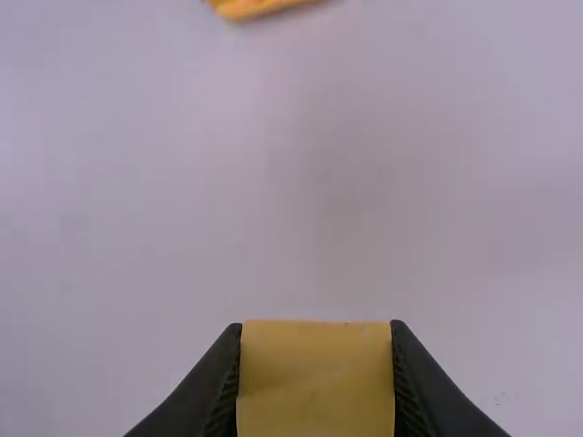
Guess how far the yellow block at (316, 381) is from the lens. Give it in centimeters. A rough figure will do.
8 centimetres.
